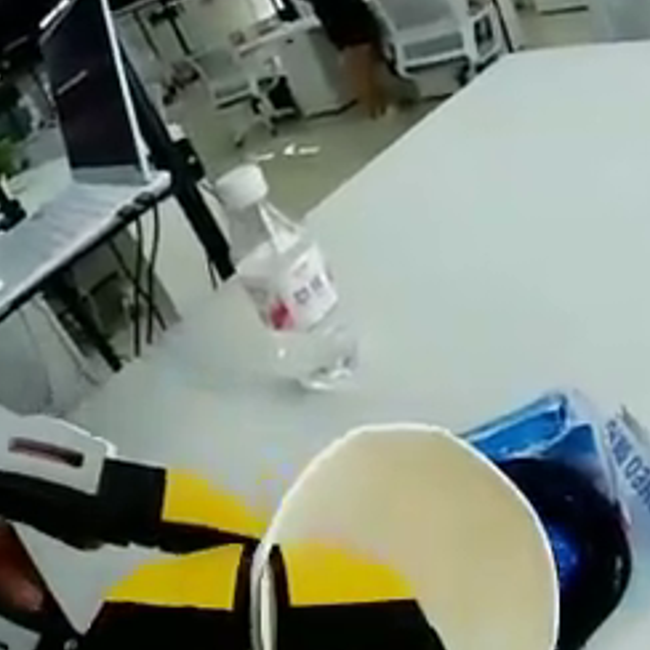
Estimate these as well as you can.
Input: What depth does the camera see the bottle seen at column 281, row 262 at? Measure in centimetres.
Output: 37.1 cm
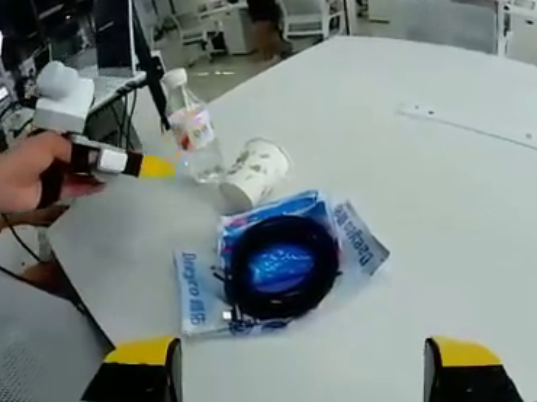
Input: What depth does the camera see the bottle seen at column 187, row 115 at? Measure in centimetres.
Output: 38.1 cm
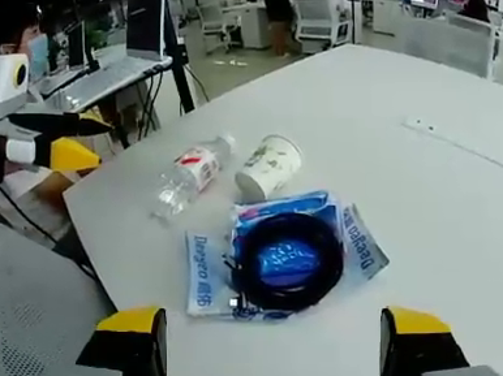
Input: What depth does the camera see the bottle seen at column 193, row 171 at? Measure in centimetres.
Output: 37.6 cm
